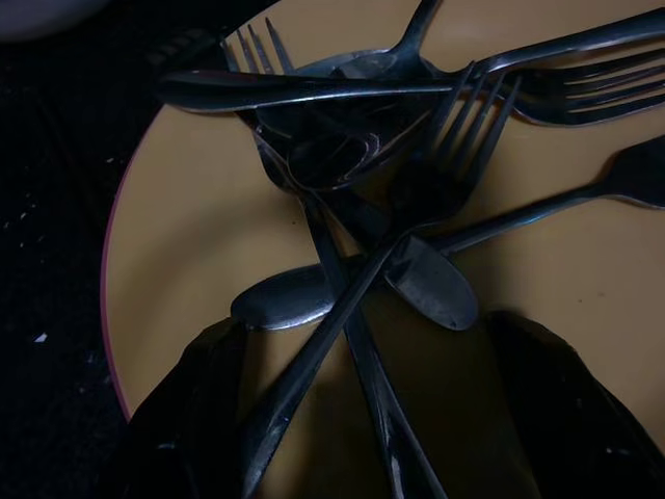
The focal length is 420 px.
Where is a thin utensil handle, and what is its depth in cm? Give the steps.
Pixel: (451, 243)
Edges: (436, 248), (600, 189)
Apparent size = √((600 - 436)² + (248 - 189)²) = 174 px
Actual size ≈ 4.6 cm
Distance from the camera = focal length · actual size / apparent size = 420 · 4.6 / 174 = 11.1 cm
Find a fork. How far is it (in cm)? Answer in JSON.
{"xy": [411, 477], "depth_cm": 8.3}
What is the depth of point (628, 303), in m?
0.10
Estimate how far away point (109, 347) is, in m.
0.11
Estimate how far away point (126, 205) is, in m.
0.12
